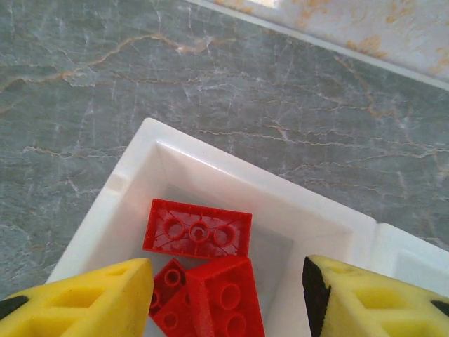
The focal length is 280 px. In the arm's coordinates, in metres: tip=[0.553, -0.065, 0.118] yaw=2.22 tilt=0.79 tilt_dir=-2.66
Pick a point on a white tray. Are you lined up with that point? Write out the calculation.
White tray: pixel (165, 164)
Spot straight below the gripper: (210, 268)
Offset right in the image ≈ -0.025 m
Offset up in the image ≈ 0.053 m
Image right, in the arm's axes = (cos(yaw), sin(yaw)) = (cos(2.22), sin(2.22)) = (-0.605, 0.797)
Image up, in the arm's axes = (-sin(yaw), cos(yaw)) = (-0.797, -0.605)
Move = offset right × image right + offset up × image up = -0.025 × (-0.605, 0.797) + 0.053 × (-0.797, -0.605) = (-0.027, -0.052) m
New position = tip + move = (0.553, -0.065) + (-0.027, -0.052) = (0.526, -0.117) m
Distance to move = √((-0.027)² + (-0.052)²) = 0.059 m
Lined up (within 0.02 m)? 0.059 ≥ 0.02, so no
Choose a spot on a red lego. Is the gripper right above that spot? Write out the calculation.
Red lego: pixel (184, 229)
Spot straight below the gripper: (210, 268)
Offset right in the image ≈ -0.014 m
Offset up in the image ≈ 0.022 m
Image right, in the arm's axes = (cos(yaw), sin(yaw)) = (cos(2.22), sin(2.22)) = (-0.605, 0.797)
Image up, in the arm's axes = (-sin(yaw), cos(yaw)) = (-0.797, -0.605)
Move = offset right × image right + offset up × image up = -0.014 × (-0.605, 0.797) + 0.022 × (-0.797, -0.605) = (-0.009, -0.024) m
New position = tip + move = (0.553, -0.065) + (-0.009, -0.024) = (0.544, -0.089) m
Distance to move = √((-0.009)² + (-0.024)²) = 0.026 m
Lined up (within 0.02 m)? 0.026 ≥ 0.02, so no
